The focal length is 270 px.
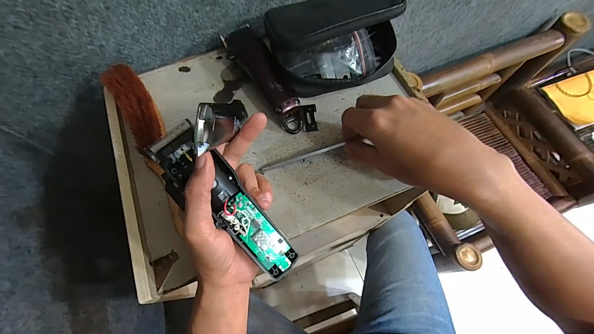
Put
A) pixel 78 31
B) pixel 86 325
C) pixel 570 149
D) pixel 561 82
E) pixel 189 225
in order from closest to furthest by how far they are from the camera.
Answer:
pixel 189 225
pixel 78 31
pixel 86 325
pixel 570 149
pixel 561 82

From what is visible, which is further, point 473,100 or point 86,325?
point 473,100

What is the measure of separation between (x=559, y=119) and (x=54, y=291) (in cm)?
138.4

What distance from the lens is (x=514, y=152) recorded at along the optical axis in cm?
94.0

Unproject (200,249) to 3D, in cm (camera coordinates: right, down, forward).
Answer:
(-7.9, 6.7, 21.9)

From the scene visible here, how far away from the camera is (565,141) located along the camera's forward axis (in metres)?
0.87

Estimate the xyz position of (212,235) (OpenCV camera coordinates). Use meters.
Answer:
(-0.070, 0.057, 0.223)

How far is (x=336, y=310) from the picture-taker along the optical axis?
3.082 feet

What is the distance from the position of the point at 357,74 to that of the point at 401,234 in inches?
18.76

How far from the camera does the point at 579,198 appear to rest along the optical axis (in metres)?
0.85

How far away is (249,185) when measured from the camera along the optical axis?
269 millimetres

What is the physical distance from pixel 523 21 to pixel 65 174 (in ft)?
3.84

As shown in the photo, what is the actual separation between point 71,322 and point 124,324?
0.461 feet

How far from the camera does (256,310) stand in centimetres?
60.0

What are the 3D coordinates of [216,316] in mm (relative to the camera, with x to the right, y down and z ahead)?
(-75, 140, 251)

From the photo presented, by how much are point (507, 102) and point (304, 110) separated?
101.1cm

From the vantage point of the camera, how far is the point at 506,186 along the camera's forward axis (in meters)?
0.22

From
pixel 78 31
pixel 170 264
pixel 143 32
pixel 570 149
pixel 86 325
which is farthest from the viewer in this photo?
pixel 570 149

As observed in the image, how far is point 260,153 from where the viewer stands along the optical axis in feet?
1.13

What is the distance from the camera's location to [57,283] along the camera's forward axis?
18.10 inches

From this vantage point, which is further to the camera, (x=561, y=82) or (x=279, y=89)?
(x=561, y=82)

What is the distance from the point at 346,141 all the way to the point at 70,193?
557 millimetres

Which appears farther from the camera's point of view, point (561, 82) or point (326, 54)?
point (561, 82)
